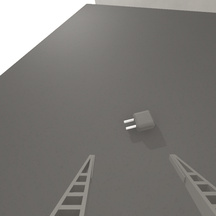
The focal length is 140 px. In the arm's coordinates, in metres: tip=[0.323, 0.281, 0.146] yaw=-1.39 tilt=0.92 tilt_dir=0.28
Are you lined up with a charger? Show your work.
Charger: pixel (142, 121)
Where the gripper would land if lowered vertically: (131, 168)
Error right in the picture ≈ 0.024 m
Error up in the picture ≈ 0.069 m
Picture right, in the arm's axes = (cos(yaw), sin(yaw)) = (cos(-1.39), sin(-1.39)) = (0.180, -0.984)
Picture up, in the arm's axes = (-sin(yaw), cos(yaw)) = (0.984, 0.180)
Move = error right × picture right + error up × picture up = 0.024 × (0.180, -0.984) + 0.069 × (0.984, 0.180) = (0.072, -0.011) m
New position = tip + move = (0.323, 0.281) + (0.072, -0.011) = (0.395, 0.270) m
Length of the move = √(0.072² + (-0.011)²) = 0.073 m
Lined up (within 0.02 m)? 0.073 ≥ 0.02, so no
